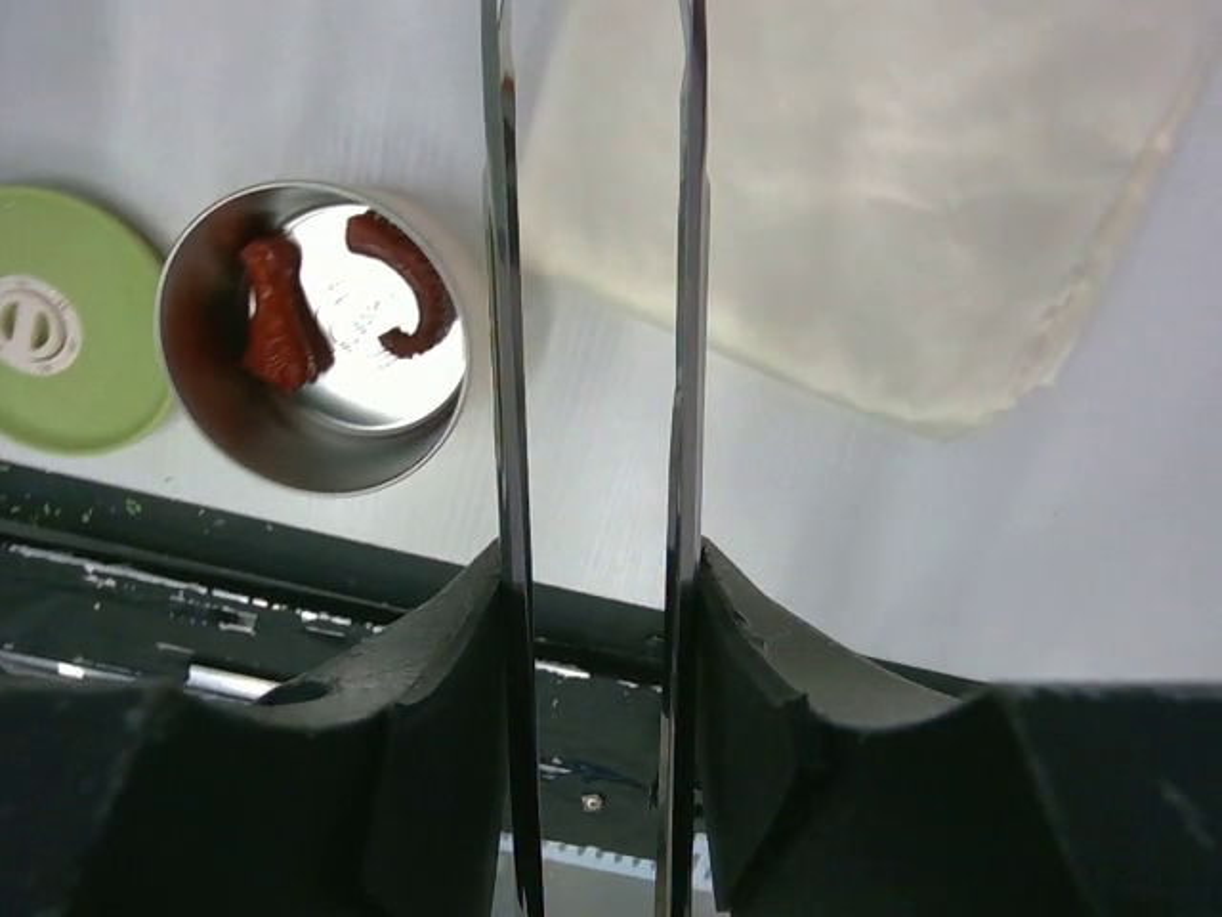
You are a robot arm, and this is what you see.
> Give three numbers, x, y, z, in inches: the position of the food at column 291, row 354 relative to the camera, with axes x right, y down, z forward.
(-5.2, -1.7, 12.1)
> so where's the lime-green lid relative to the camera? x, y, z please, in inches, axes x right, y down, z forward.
(-9.2, -1.4, 12.9)
